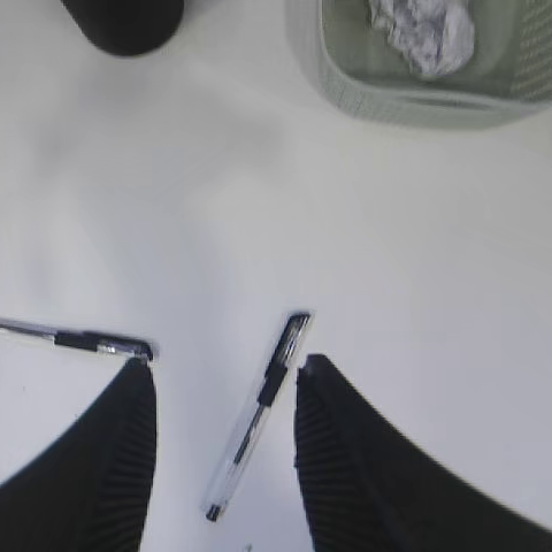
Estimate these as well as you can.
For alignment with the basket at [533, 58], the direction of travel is right.
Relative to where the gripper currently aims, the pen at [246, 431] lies 1 inch to the right and 8 inches down.
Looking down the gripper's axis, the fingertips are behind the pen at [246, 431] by 8 inches.
